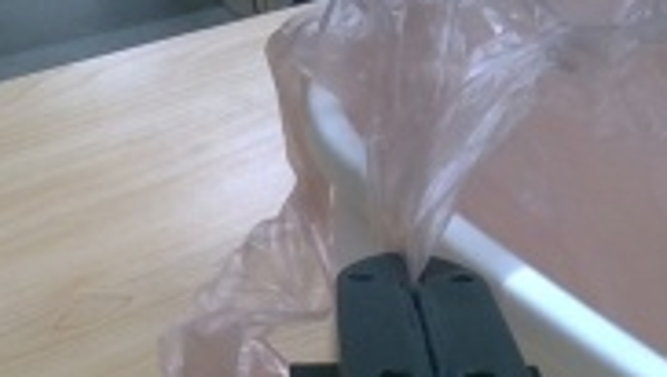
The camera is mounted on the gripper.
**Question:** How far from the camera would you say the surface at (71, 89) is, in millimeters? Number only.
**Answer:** 434

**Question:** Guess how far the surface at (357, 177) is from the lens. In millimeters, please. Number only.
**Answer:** 118

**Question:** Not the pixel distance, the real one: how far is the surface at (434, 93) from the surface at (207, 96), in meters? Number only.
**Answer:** 0.327

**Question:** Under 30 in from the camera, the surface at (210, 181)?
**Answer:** Yes.

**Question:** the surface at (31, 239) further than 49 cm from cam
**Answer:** No.

